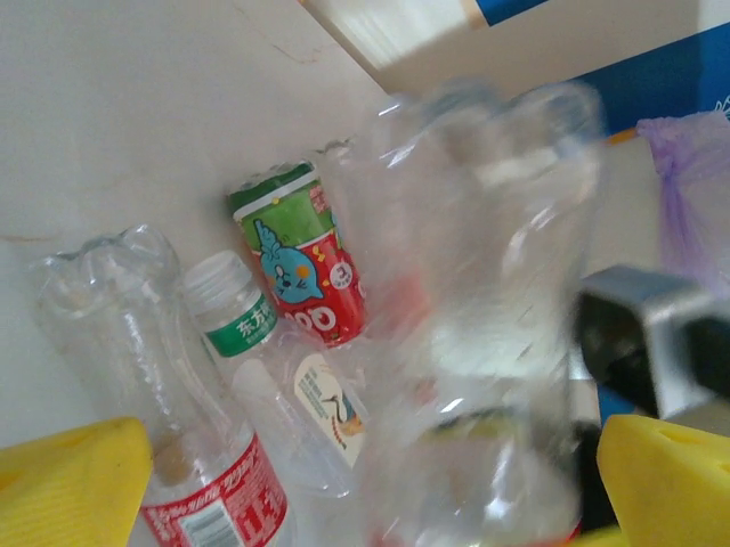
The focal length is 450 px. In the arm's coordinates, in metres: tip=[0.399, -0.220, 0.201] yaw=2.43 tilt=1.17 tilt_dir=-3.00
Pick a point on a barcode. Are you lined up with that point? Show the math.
Barcode: at (209, 529)
Where the gripper would land if lowered straight down: (13, 432)
Offset right in the picture ≈ 0.064 m
Offset up in the picture ≈ -0.042 m
Picture right, in the arm's axes = (cos(yaw), sin(yaw)) = (cos(2.43), sin(2.43)) = (-0.757, 0.653)
Picture up, in the arm's axes = (-sin(yaw), cos(yaw)) = (-0.653, -0.757)
Move = offset right * picture right + offset up * picture up = 0.064 * (-0.757, 0.653) + (-0.042) * (-0.653, -0.757) = (-0.021, 0.074) m
New position = tip + move = (0.399, -0.220) + (-0.021, 0.074) = (0.378, -0.146) m
Length of the move = sqrt((-0.021)^2 + 0.074^2) = 0.077 m
Lined up (within 0.02 m)? 0.077 >= 0.02, so no
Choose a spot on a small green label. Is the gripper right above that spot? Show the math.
Small green label: at (249, 329)
Where the gripper would land if lowered straight down: (13, 432)
Offset right in the picture ≈ 0.083 m
Offset up in the picture ≈ 0.052 m
Picture right, in the arm's axes = (cos(yaw), sin(yaw)) = (cos(2.43), sin(2.43)) = (-0.757, 0.653)
Picture up, in the arm's axes = (-sin(yaw), cos(yaw)) = (-0.653, -0.757)
Move = offset right * picture right + offset up * picture up = 0.083 * (-0.757, 0.653) + 0.052 * (-0.653, -0.757) = (-0.097, 0.015) m
New position = tip + move = (0.399, -0.220) + (-0.097, 0.015) = (0.302, -0.205) m
Length of the move = sqrt((-0.097)^2 + 0.015^2) = 0.098 m
Lined up (within 0.02 m)? 0.098 >= 0.02, so no
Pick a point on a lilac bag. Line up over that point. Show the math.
Lilac bag: at (690, 147)
Where the gripper would land if lowered straight down: (13, 432)
Offset right in the picture ≈ 0.326 m
Offset up in the picture ≈ 0.215 m
Picture right, in the arm's axes = (cos(yaw), sin(yaw)) = (cos(2.43), sin(2.43)) = (-0.757, 0.653)
Picture up, in the arm's axes = (-sin(yaw), cos(yaw)) = (-0.653, -0.757)
Move = offset right * picture right + offset up * picture up = 0.326 * (-0.757, 0.653) + 0.215 * (-0.653, -0.757) = (-0.387, 0.050) m
New position = tip + move = (0.399, -0.220) + (-0.387, 0.050) = (0.012, -0.170) m
Length of the move = sqrt((-0.387)^2 + 0.050^2) = 0.390 m
Lined up to begin with (within 0.02 m)? 0.390 >= 0.02, so no
